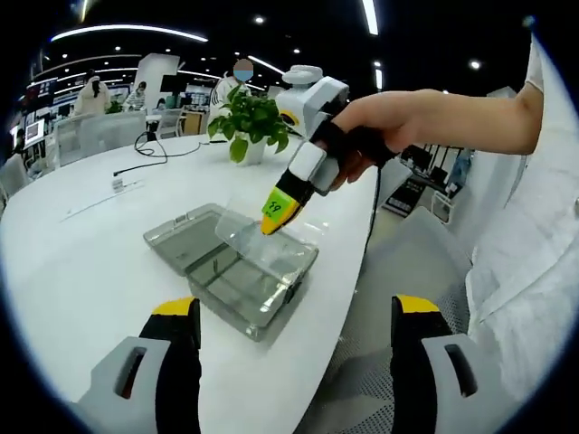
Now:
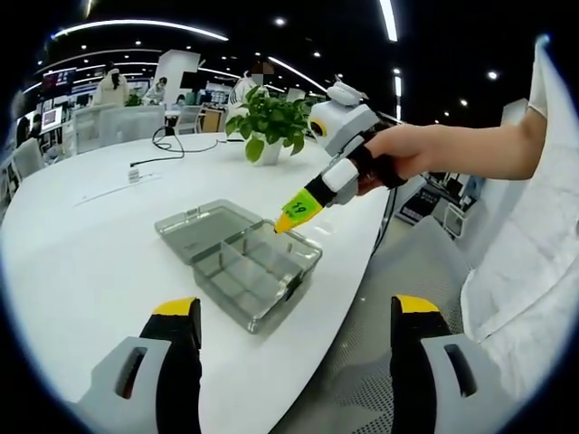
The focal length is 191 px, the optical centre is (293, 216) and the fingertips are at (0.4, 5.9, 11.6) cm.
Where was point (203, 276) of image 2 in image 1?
[198, 285]
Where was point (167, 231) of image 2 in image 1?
[157, 241]
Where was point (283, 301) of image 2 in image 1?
[284, 304]
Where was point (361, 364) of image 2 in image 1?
[363, 355]
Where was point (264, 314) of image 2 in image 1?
[268, 322]
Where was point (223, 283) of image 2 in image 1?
[219, 291]
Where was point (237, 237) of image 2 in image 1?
[230, 242]
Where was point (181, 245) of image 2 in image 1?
[173, 255]
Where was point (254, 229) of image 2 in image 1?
[246, 232]
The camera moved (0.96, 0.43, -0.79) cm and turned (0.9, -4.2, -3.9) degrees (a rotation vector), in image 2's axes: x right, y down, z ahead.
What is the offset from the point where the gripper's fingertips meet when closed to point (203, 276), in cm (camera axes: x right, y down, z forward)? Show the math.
Same point in image 1: (198, 285)
Lens distortion: too large to triangulate
Estimated depth ≈ 19.7 cm
Right of the camera ≈ -10.6 cm
Down from the camera ≈ 7.0 cm
Offset = (right, down, depth) − fingertips = (-10.6, 7.0, 19.7) − (0.4, 5.9, 11.6) = (-11.0, 1.1, 8.1) cm
Between the fingers? no
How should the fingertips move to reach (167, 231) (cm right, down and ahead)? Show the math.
Same point in image 1: (157, 241)
Lens distortion: too large to triangulate
Estimated depth ≈ 26.2 cm
Right of the camera ≈ -20.6 cm
Down from the camera ≈ 2.4 cm
Offset = (right, down, depth) − fingertips = (-20.6, 2.4, 26.2) − (0.4, 5.9, 11.6) = (-21.0, -3.5, 14.6) cm
Between the fingers? no
